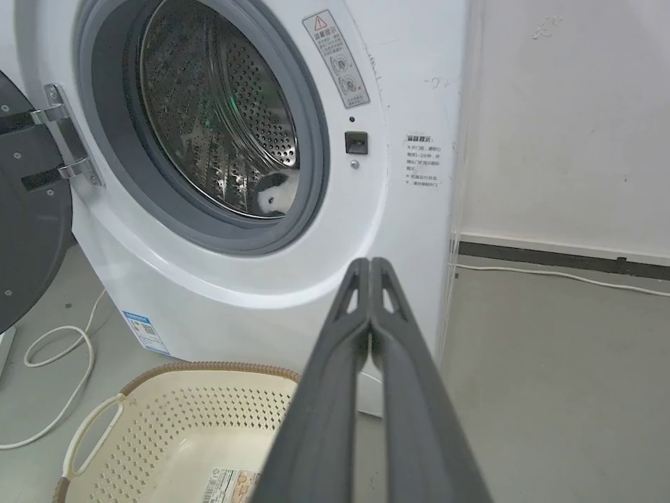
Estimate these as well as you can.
### Camera-to-point 155,441 range?
Approximately 56.6 centimetres.

### Less than 80 centimetres between the lens and point 253,454?
Yes.

### hey which is further back, point 537,119 or point 180,485
I'd go with point 537,119.

### Say the depth of point 572,280.
Estimated at 79.8 centimetres.

